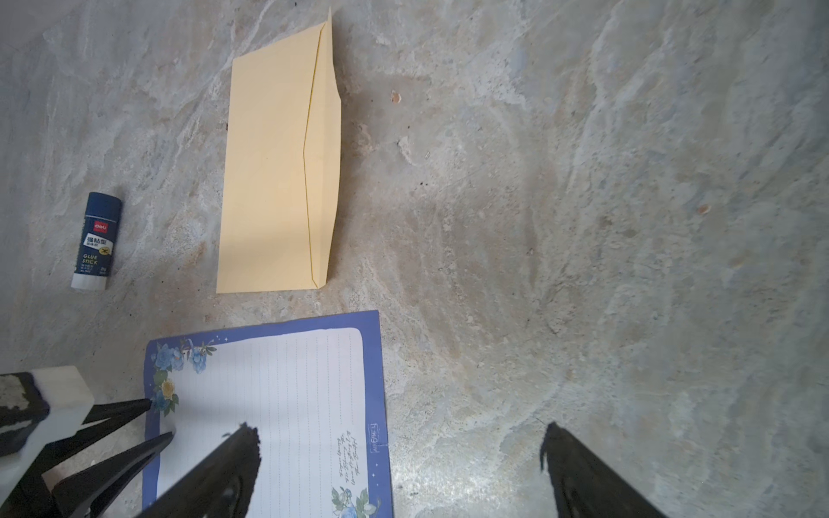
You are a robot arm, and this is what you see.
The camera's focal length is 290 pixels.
To hold on to the envelope for as long as possible while panning, which way should the camera go, left or right?
Answer:
left
Is a small leftward camera yaw a good way to centre the envelope?
Answer:
yes
